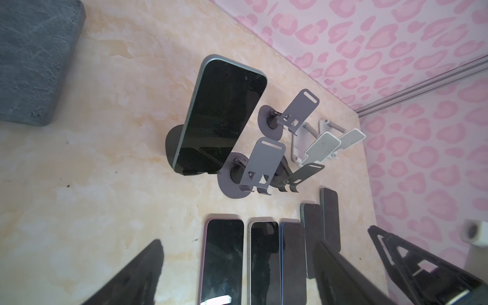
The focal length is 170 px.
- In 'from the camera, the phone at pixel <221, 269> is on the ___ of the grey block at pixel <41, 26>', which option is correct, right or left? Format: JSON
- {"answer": "right"}
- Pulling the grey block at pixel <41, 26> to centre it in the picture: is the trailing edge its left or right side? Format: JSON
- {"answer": "left"}
